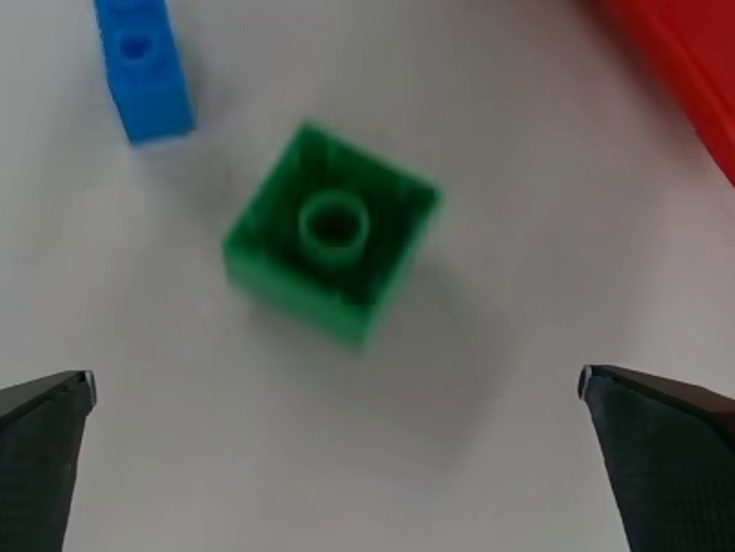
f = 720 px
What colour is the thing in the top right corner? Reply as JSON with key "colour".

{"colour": "red"}

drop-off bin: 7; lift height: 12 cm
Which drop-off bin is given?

Bin 7

Which lies at the greater depth: the point at (x=49, y=516) or the square green block at (x=331, y=233)?

square green block at (x=331, y=233)

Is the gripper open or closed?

The gripper is open.

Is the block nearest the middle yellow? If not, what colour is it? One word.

Green

